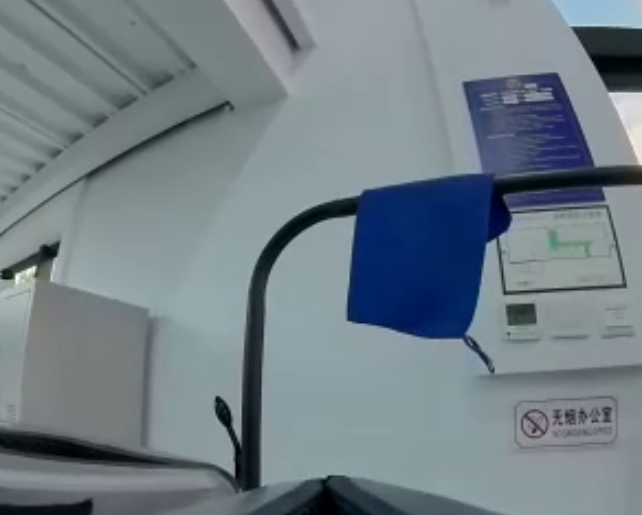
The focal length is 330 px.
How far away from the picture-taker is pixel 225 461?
2.701ft

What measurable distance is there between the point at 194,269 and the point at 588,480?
4.174 feet

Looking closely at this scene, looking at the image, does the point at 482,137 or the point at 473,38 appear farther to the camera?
the point at 473,38

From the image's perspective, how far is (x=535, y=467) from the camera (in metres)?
0.562

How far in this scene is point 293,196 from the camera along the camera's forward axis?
1044 millimetres

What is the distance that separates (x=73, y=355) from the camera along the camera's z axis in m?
0.791

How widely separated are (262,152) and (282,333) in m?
0.648

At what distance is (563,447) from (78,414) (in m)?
1.255

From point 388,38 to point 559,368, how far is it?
1.226 metres

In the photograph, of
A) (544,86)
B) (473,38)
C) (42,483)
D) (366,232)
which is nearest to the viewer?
(42,483)

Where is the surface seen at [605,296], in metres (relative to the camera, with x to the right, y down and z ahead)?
(0.635, 0.062, 0.600)

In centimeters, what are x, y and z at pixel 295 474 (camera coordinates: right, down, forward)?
(-7.1, 55.6, 74.2)

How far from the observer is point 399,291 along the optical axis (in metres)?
0.350

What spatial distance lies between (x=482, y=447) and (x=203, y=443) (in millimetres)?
783

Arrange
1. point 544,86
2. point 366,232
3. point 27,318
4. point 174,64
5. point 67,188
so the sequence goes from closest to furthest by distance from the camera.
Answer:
point 366,232 → point 27,318 → point 544,86 → point 174,64 → point 67,188

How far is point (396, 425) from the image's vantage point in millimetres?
704

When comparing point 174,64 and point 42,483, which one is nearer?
point 42,483

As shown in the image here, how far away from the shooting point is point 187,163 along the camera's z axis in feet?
4.343

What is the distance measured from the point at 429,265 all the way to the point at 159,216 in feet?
4.018

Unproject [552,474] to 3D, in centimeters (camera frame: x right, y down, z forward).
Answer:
(52.2, 46.3, 54.1)

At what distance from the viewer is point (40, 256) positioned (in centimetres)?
218.4

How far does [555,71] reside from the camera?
0.846 m
